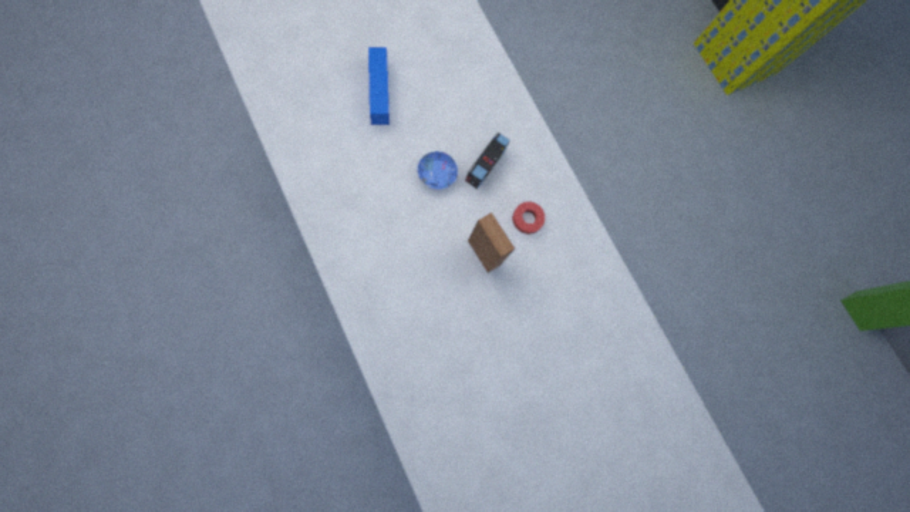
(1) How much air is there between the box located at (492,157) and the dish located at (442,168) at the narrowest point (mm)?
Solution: 19 mm
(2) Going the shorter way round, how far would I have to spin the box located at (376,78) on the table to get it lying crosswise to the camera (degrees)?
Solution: 86°
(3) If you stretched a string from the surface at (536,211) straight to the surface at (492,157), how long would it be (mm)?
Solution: 152 mm
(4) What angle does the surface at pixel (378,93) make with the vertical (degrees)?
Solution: 90°
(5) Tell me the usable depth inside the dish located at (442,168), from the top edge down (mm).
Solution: 16 mm
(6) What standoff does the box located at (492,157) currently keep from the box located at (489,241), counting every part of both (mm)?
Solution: 103 mm
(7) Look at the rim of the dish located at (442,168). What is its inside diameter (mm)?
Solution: 87 mm
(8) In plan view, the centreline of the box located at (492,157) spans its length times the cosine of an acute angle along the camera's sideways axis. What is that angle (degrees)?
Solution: 56°
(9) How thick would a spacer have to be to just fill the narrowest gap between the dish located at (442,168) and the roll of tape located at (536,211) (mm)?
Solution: 145 mm
